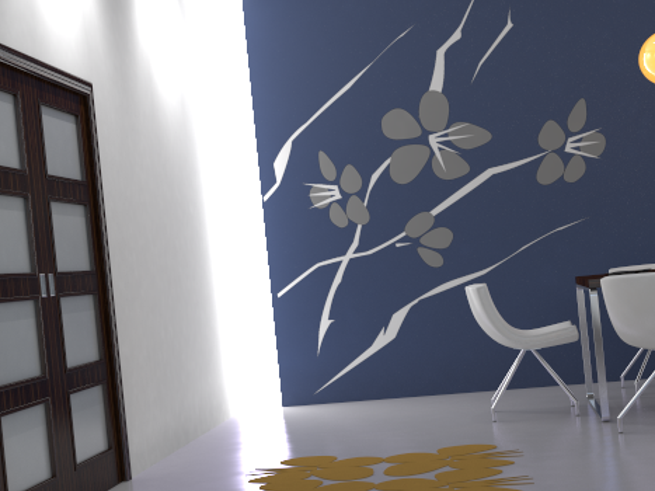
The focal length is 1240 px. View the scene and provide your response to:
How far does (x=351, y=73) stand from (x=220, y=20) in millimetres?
1187

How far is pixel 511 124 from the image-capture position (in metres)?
9.05

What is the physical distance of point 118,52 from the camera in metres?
6.96

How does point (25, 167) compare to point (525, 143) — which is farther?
point (525, 143)

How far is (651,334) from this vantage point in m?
6.34

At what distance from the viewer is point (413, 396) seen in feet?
29.9

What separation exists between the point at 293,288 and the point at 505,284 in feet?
5.02

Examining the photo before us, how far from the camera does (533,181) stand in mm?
9020

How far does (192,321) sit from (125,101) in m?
1.69

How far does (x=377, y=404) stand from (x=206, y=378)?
132 cm

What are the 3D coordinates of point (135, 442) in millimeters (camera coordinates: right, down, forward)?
(-1014, 1042, 6487)

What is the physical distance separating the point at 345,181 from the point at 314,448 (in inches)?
110

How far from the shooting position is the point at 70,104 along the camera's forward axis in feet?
20.0

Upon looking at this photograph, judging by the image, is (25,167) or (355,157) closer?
(25,167)

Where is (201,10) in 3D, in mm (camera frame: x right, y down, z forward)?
(-943, -1748, 9282)

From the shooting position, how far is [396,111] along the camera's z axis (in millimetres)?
9147

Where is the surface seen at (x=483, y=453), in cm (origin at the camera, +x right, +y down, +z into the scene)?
(76, 102, 615)

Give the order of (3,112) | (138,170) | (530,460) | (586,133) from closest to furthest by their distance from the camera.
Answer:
(3,112), (530,460), (138,170), (586,133)

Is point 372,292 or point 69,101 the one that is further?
point 372,292

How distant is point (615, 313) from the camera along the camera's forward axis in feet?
21.1

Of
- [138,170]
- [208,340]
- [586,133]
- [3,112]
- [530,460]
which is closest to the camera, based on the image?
[3,112]

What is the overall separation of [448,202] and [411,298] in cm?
74

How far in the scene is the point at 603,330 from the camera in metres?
8.95
